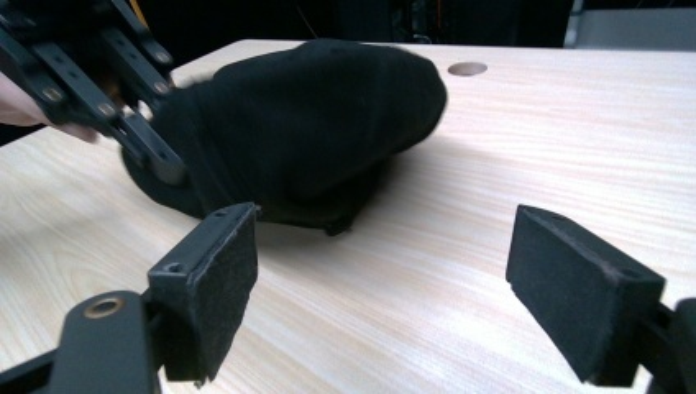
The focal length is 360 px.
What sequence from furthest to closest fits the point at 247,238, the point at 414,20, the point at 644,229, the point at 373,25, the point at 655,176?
the point at 414,20, the point at 373,25, the point at 655,176, the point at 644,229, the point at 247,238

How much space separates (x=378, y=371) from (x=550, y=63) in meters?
0.423

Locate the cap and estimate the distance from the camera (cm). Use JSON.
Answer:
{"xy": [314, 123], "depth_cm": 20.2}

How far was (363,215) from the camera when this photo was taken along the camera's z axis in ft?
0.910

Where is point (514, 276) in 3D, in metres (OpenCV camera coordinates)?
(0.046, 0.022, 0.097)

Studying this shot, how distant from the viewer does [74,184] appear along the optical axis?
403 millimetres

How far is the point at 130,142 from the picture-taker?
0.183m

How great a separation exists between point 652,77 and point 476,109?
0.176 metres

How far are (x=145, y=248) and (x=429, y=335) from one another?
236 millimetres

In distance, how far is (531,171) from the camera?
0.928 feet

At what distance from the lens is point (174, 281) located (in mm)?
63

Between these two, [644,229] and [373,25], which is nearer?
[644,229]

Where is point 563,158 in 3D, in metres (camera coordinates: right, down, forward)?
(0.175, -0.031, 0.287)

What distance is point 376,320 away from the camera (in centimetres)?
20.6

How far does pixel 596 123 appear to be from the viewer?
1.037 feet

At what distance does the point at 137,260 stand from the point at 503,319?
26.8cm

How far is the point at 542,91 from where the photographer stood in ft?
1.251

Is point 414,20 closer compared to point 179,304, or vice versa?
point 179,304
